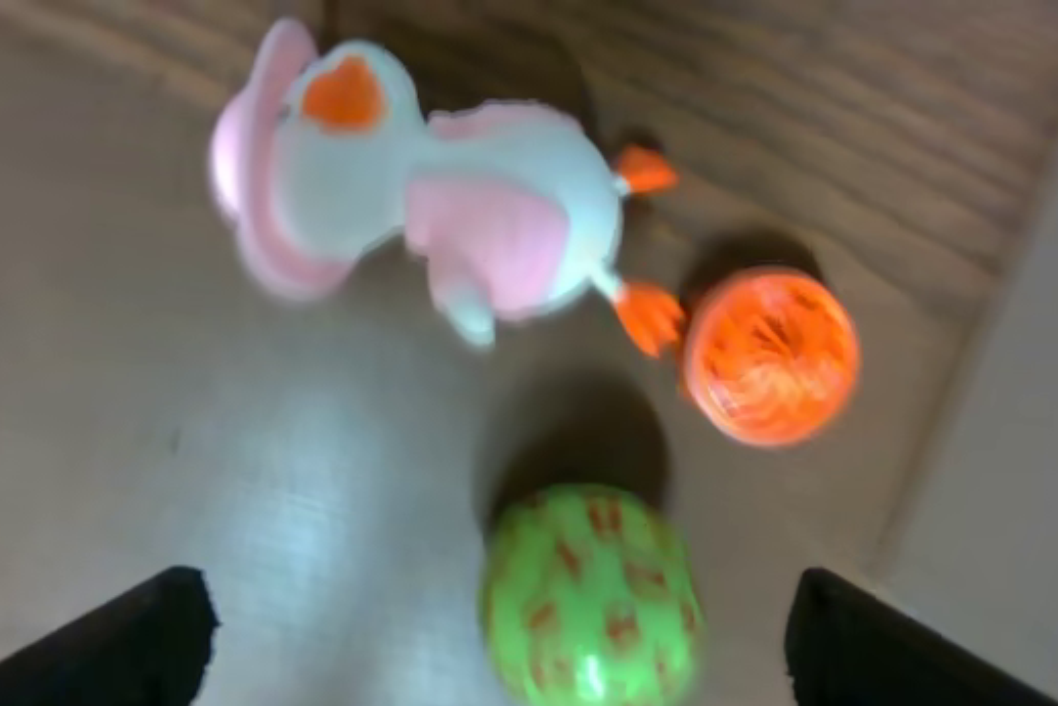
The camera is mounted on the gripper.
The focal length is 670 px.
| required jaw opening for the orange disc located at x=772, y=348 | 51 millimetres |
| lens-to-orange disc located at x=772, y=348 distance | 196 millimetres |
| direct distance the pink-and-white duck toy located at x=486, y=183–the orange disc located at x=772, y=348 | 100 millimetres |
